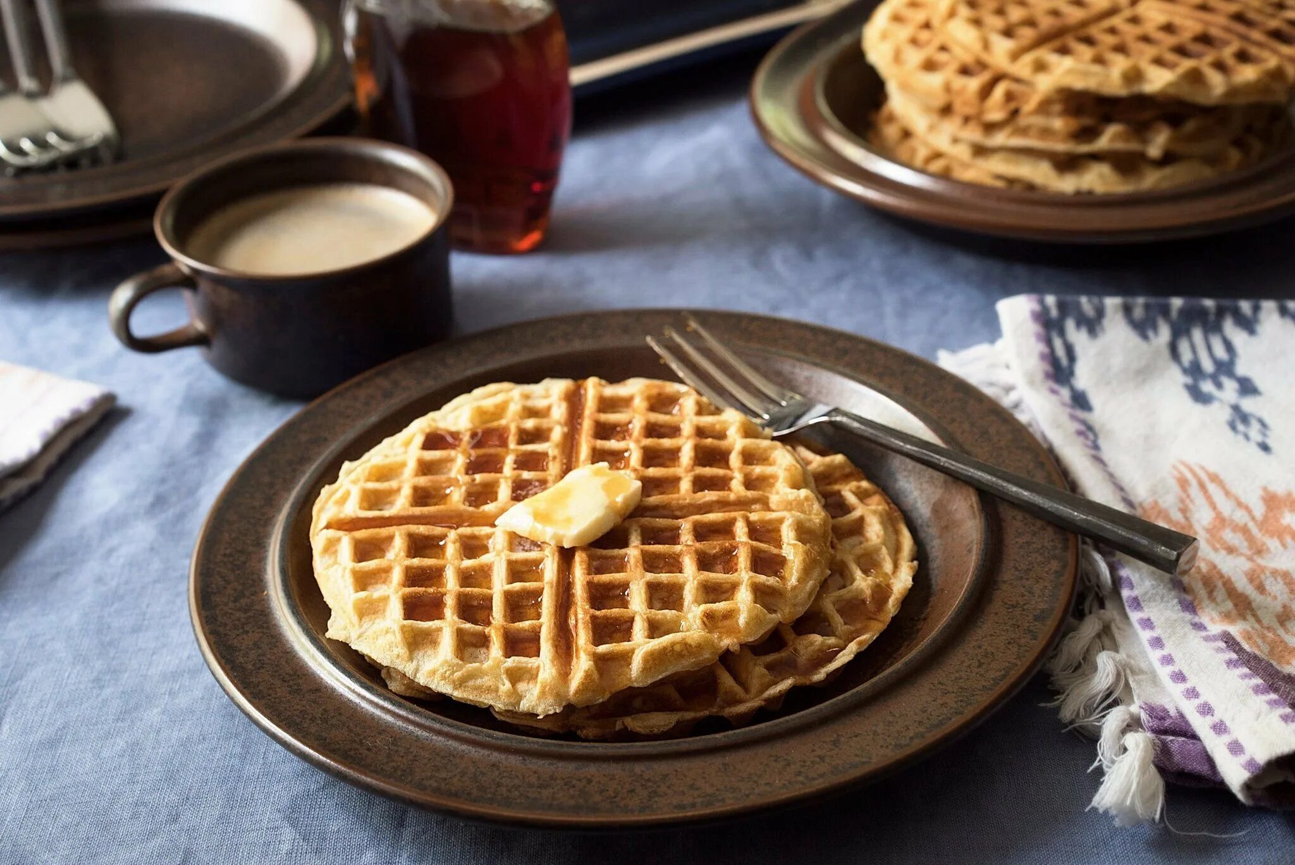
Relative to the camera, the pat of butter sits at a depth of 582 mm.
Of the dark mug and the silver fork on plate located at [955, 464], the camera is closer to the silver fork on plate.
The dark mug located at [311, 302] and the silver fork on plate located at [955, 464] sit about 246 mm from each other.
